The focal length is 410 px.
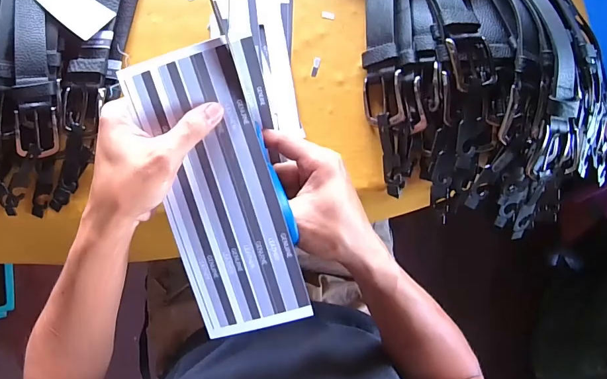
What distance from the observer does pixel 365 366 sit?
374mm

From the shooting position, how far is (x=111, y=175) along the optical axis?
9.71 inches

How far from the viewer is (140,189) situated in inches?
9.83

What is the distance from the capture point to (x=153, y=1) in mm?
383

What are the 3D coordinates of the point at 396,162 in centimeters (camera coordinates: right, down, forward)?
(9.4, -2.4, 40.2)

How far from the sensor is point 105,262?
0.270m

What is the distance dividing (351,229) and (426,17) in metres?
0.248

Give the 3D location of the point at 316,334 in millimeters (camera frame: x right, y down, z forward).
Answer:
(22, 166, 451)

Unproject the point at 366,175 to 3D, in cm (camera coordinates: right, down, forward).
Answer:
(6.5, -1.3, 41.2)

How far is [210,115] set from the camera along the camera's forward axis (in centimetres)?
27.3

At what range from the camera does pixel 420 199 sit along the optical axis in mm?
425

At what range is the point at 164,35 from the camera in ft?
1.257

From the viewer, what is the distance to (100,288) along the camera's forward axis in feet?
0.925

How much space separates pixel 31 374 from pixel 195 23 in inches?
15.35

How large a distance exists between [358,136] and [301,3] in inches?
5.96
